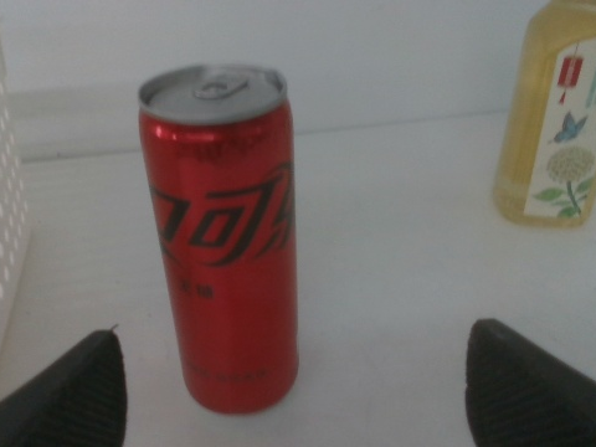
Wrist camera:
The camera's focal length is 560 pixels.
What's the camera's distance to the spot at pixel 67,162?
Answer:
~46.8 centimeters
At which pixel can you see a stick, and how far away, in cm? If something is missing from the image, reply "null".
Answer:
null
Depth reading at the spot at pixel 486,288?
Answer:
~33.1 centimeters
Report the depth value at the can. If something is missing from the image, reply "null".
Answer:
~19.0 centimeters
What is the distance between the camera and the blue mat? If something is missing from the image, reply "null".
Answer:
null
